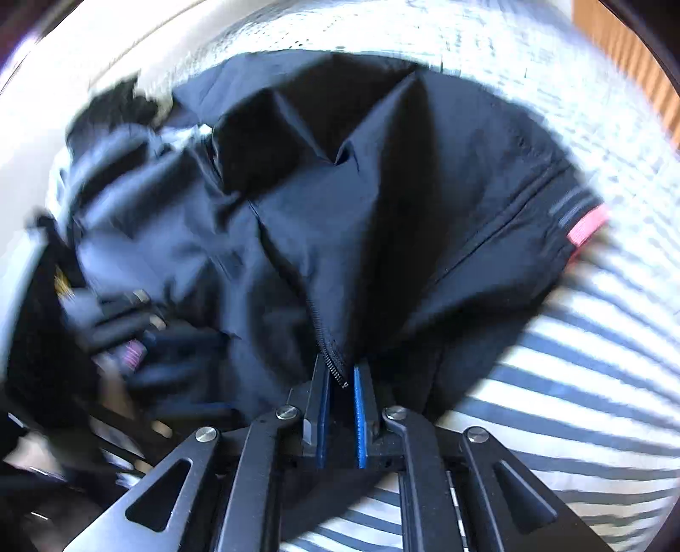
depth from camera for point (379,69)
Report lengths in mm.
150 mm.
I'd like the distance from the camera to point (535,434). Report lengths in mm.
Its depth is about 111 mm.
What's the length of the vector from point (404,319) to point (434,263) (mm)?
Approximately 31 mm.
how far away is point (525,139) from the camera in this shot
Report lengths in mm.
Around 127 mm.
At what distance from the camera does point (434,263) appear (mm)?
The depth is 124 mm.
